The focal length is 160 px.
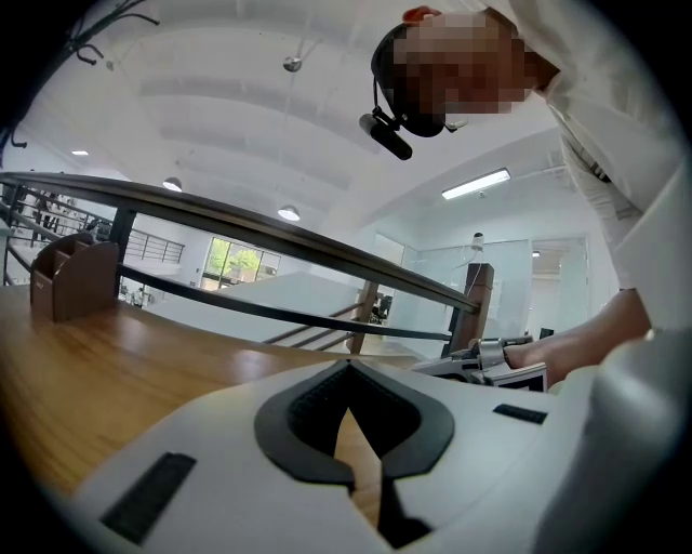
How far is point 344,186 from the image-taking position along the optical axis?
12.913 feet

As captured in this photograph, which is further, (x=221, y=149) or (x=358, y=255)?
(x=221, y=149)

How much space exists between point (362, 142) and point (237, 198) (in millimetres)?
4800

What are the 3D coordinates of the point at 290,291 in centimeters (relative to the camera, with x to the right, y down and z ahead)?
(-74.6, 14.5, 208.3)

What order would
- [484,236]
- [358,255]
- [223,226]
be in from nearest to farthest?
[223,226]
[358,255]
[484,236]

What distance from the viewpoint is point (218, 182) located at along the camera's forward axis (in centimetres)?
390.4

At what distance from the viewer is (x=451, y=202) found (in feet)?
9.800

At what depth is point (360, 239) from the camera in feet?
11.558

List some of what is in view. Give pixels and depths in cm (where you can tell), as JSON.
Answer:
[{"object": "dark railing", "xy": [270, 233], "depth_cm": 37.5}, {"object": "brown box", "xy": [72, 280]}]

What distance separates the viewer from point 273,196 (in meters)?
4.734

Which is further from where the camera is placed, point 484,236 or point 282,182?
point 282,182

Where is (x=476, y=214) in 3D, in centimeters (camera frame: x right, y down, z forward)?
(247.1, -126.3, 252.9)

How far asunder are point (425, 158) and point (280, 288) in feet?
7.334

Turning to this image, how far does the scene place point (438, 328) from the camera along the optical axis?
2.985m

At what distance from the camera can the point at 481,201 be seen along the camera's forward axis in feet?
7.919

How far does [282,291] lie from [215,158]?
4.272 metres

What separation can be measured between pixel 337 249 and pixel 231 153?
15.538ft

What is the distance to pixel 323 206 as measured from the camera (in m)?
4.981
